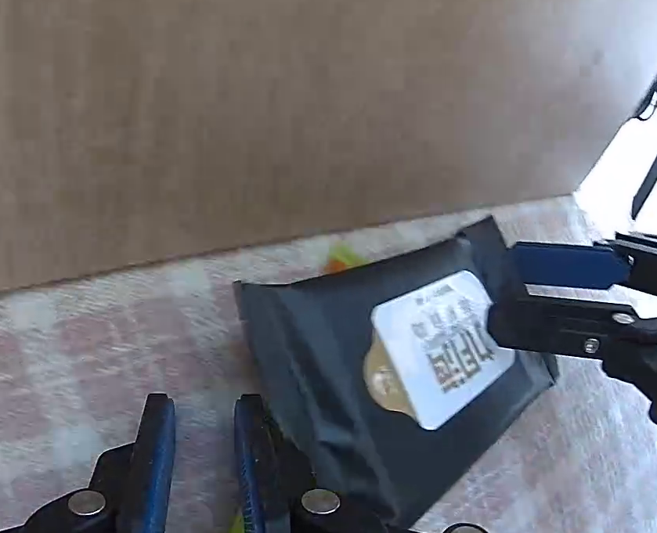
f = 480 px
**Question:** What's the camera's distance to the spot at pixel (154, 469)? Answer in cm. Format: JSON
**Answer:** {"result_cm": 7.8}

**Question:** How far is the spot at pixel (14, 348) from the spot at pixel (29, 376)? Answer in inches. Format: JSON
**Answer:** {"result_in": 0.4}

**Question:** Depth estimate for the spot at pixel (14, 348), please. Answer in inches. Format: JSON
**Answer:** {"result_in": 4.3}

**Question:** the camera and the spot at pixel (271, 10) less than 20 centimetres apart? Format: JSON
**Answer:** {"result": true}

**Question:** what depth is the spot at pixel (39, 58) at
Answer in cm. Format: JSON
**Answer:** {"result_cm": 7.9}

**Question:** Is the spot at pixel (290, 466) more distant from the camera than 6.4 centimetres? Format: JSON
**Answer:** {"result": true}

